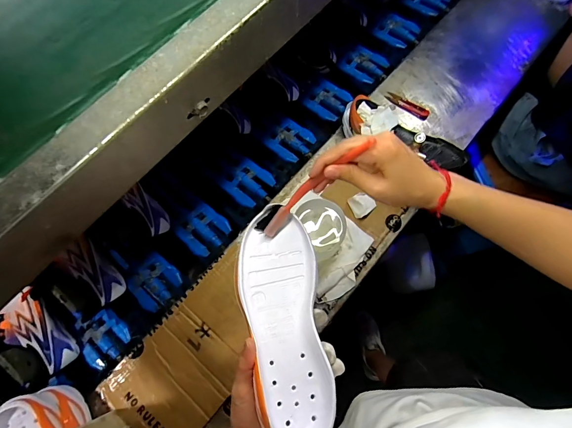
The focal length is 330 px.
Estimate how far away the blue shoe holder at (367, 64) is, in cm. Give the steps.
Edges: (345, 51), (384, 77)
True size ≈ 11.6 cm
Size in pixels = √((384 − 345)² + (77 − 51)²) = 47 px
Depth = focal length × true size / size in pixels = 330 × 11.6 / 47 = 81.4 cm
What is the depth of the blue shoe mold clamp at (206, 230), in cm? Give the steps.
Edges: (188, 212), (221, 248)
True size ≈ 10.2 cm
Size in pixels = √((221 − 188)² + (248 − 212)²) = 49 px
Depth = focal length × true size / size in pixels = 330 × 10.2 / 49 = 68.7 cm
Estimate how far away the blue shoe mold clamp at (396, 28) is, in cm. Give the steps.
Edges: (376, 23), (417, 42)
True size ≈ 11.6 cm
Size in pixels = √((417 − 376)² + (42 − 23)²) = 45 px
Depth = focal length × true size / size in pixels = 330 × 11.6 / 45 = 85.1 cm
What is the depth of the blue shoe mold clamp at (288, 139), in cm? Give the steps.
Edges: (268, 132), (316, 141)
True size ≈ 11.1 cm
Size in pixels = √((316 − 268)² + (141 − 132)²) = 49 px
Depth = focal length × true size / size in pixels = 330 × 11.1 / 49 = 74.8 cm
